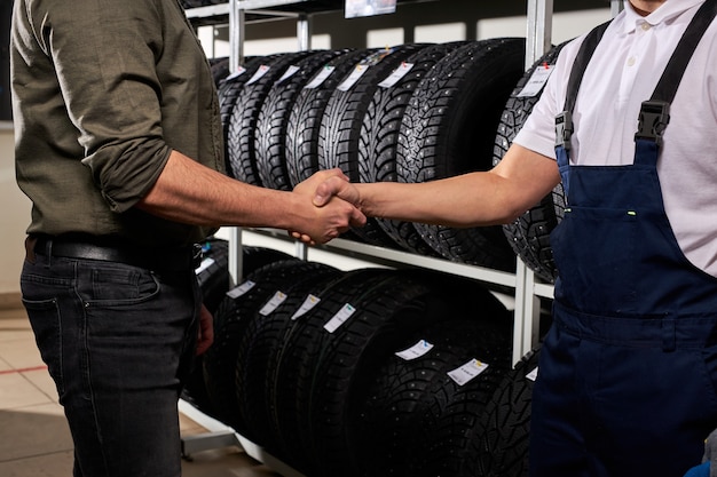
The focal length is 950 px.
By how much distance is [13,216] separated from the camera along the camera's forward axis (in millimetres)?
6844

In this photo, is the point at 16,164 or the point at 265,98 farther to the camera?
the point at 265,98

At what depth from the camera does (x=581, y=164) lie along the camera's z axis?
73.7 inches

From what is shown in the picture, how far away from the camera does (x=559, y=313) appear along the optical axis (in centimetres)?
188

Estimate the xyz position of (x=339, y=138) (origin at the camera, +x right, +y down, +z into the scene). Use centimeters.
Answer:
(-6, -34, 327)

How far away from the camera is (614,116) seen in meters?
1.82

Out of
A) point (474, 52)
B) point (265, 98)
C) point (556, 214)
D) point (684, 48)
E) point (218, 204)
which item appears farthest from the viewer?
point (265, 98)

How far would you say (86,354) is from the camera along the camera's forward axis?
6.61 ft

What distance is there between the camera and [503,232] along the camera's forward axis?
304 centimetres

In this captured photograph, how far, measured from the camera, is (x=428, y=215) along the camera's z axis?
7.49 feet

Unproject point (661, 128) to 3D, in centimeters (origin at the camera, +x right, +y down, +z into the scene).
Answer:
(54, -20, 170)

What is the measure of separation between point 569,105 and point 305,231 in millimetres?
717

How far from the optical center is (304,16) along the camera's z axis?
461 cm

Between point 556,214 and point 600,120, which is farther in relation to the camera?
point 556,214

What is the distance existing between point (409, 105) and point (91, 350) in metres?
1.43

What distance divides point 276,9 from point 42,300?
2.50 m

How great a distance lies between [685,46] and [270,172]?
2168 millimetres

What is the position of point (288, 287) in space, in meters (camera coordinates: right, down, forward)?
(-0.28, 0.19, 3.72)

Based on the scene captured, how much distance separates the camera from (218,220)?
6.68 feet

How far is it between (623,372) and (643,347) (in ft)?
0.19

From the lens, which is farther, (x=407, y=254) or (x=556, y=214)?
(x=407, y=254)

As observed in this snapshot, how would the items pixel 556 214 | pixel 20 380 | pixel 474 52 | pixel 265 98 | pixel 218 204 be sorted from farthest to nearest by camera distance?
pixel 20 380 → pixel 265 98 → pixel 474 52 → pixel 556 214 → pixel 218 204

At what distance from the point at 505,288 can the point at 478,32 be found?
104cm
